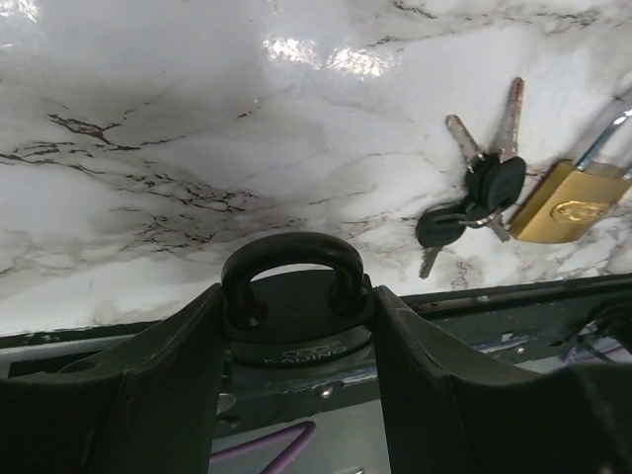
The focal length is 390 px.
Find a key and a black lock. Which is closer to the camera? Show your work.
Key: at (439, 227), depth ≈ 20.3 cm
Black lock: at (290, 320), depth ≈ 12.3 cm
Compare the depths: 12.3 < 20.3
Closer: black lock
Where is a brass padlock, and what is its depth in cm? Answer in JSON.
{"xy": [576, 195], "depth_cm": 21.1}
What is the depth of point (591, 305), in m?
0.420
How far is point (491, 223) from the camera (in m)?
0.226
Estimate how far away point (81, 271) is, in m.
0.152
